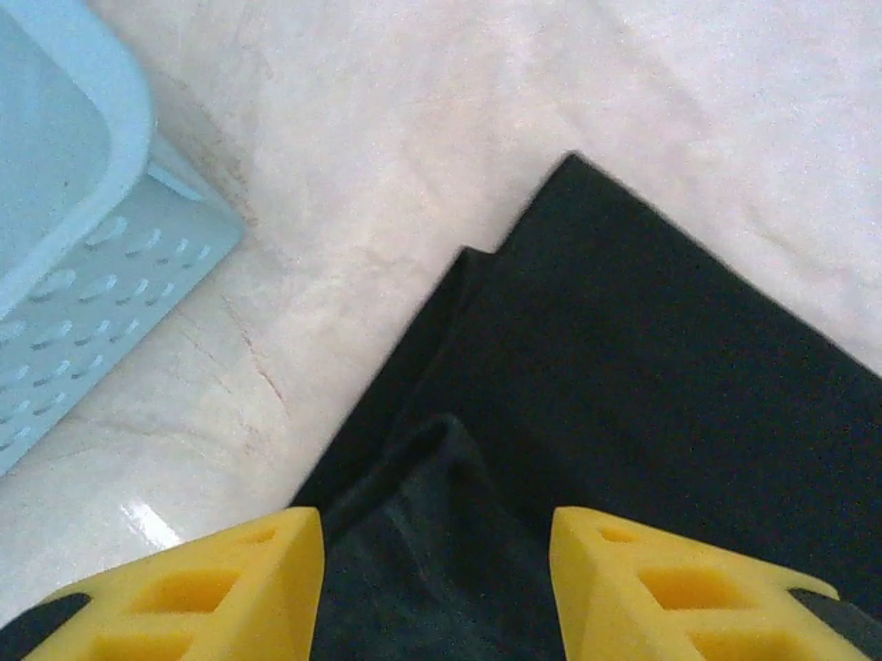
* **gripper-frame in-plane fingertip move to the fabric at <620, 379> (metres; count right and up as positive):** (+0.062, -0.021)
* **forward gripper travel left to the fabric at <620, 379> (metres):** 0.087
